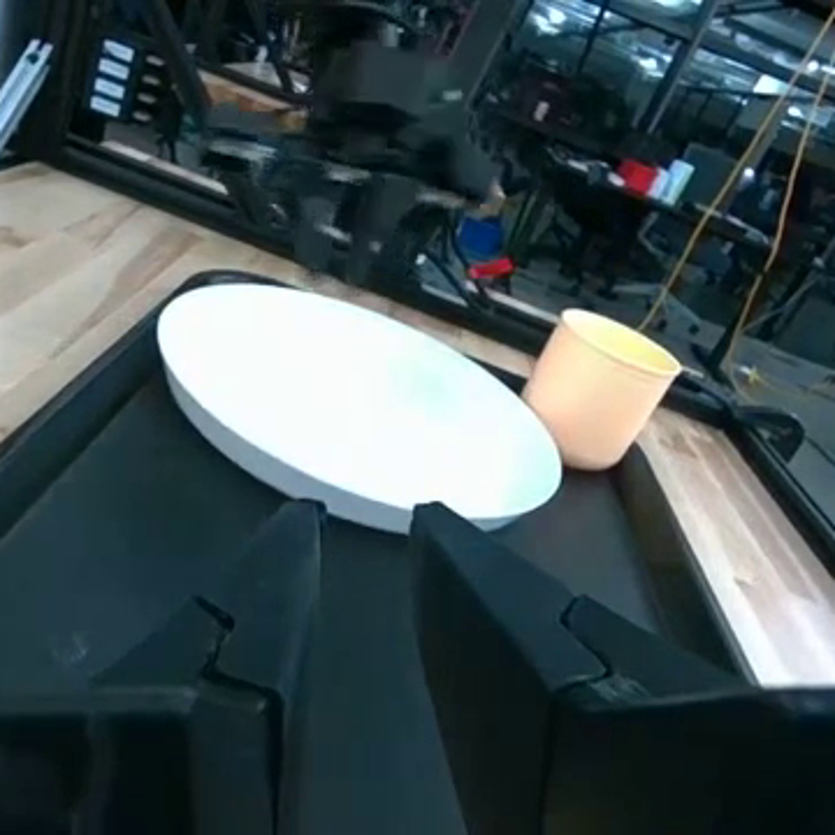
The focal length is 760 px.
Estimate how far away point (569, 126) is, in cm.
315.9
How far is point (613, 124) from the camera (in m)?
3.106
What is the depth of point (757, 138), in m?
2.983
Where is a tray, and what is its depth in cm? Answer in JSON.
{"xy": [56, 578], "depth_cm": 28.6}
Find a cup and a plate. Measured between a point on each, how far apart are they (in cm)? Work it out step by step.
Cup: at (601, 381), depth: about 49.7 cm
Plate: at (349, 400), depth: about 48.7 cm
Difference across the image: about 16.8 cm
Depth difference = 49.7 - 48.7 = 1.0 cm
Total distance = sqrt(difference across the image^2 + depth difference^2) = sqrt(16.8^2 + 1.0^2) = 16.8 cm
